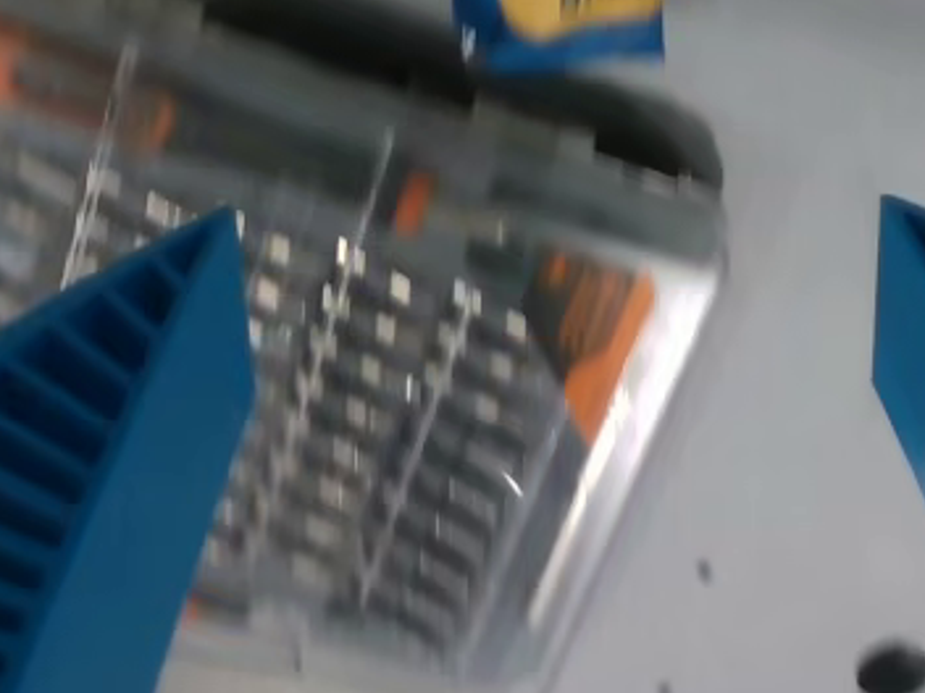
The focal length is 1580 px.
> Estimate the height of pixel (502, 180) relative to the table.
It's 17mm up.
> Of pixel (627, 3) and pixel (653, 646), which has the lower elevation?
It's pixel (653, 646).
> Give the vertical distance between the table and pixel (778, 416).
It's 0mm up.
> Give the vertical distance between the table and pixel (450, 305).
It's 20mm up.
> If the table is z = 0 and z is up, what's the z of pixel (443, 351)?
It's 20mm up.
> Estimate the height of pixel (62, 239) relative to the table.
It's 20mm up.
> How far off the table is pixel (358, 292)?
Its height is 19mm.
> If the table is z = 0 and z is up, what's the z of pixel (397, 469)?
Its height is 20mm.
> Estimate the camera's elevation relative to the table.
The camera is at 308mm.
